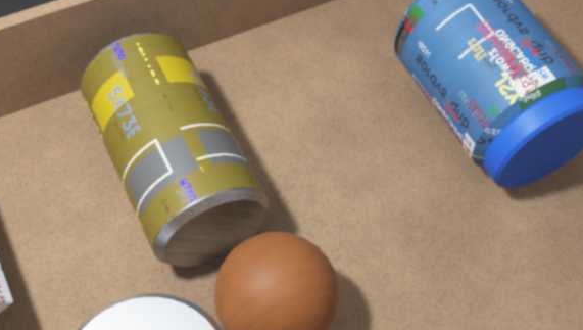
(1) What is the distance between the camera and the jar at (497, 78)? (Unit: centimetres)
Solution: Approximately 45.1 cm.
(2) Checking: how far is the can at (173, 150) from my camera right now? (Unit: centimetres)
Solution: That's 42.7 cm.
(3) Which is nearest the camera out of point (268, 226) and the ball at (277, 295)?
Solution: The ball at (277, 295) sits closer.
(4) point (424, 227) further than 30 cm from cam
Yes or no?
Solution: Yes.
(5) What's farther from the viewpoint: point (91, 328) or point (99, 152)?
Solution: Point (99, 152) is further away.
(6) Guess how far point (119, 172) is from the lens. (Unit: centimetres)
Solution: Around 44.9 cm.
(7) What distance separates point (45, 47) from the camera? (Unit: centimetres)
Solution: The camera is 48.5 cm from point (45, 47).
